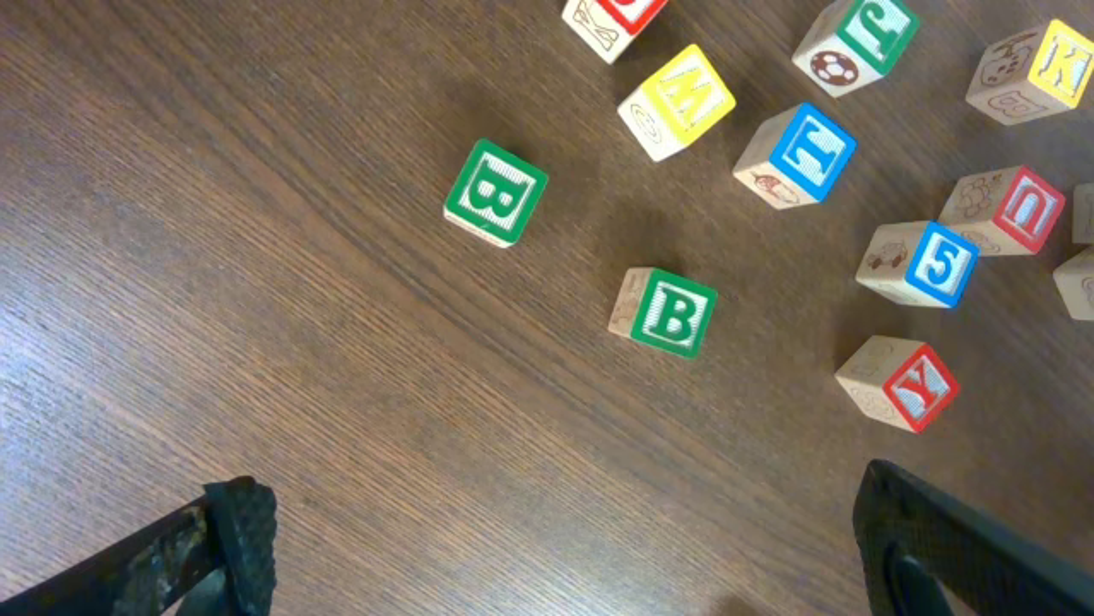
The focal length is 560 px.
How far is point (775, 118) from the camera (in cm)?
23.9
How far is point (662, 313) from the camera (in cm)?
21.9
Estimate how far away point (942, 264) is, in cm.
24.1
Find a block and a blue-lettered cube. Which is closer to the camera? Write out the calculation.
Block: at (681, 101), depth ~ 21.6 cm
Blue-lettered cube: at (917, 266), depth ~ 23.8 cm
Depths: 21.6 < 23.8
Closer: block
